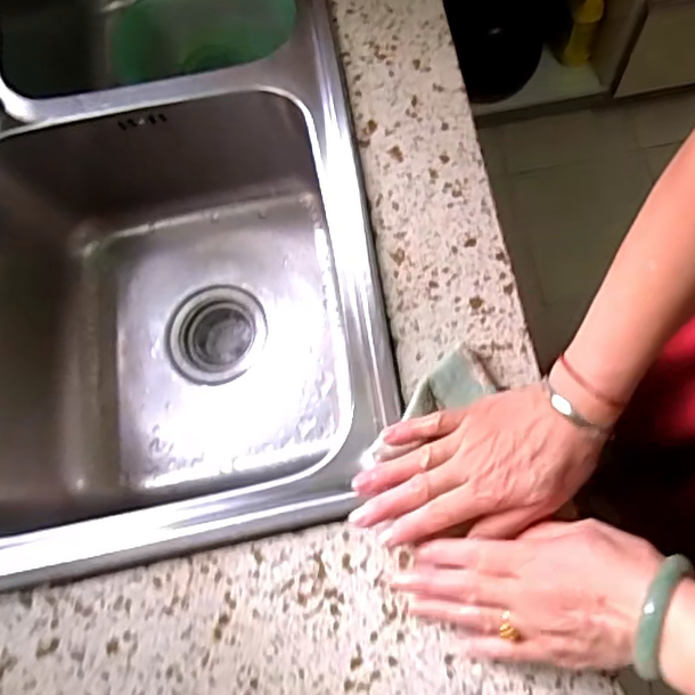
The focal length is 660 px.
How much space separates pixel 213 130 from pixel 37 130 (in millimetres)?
157

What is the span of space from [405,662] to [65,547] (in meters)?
0.257

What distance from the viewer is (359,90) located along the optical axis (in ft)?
1.891

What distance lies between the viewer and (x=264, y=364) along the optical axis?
768mm

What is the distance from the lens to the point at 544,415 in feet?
1.453

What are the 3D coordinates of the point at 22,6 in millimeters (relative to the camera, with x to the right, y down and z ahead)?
(-423, -451, 858)

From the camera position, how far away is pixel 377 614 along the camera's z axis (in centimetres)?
49.9

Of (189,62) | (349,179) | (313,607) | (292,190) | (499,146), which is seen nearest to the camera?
(313,607)

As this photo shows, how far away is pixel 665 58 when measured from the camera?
42.99 inches

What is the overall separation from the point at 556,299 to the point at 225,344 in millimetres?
714

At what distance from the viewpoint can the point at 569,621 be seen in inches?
16.18

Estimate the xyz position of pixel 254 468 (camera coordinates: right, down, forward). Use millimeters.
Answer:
(-88, 114, 717)

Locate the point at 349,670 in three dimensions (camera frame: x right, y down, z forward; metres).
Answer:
(0.006, 0.211, 0.496)

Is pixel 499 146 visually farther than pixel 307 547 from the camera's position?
Yes

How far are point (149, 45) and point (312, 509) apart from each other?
2.148ft

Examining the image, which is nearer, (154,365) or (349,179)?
(349,179)

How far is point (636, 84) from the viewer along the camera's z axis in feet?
3.870

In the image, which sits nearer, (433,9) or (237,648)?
(237,648)

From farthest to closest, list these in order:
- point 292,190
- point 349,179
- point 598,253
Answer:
point 598,253, point 292,190, point 349,179

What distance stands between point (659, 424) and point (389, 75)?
457mm

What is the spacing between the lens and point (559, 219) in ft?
4.220

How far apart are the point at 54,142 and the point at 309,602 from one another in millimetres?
473

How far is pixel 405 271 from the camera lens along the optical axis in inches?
21.24
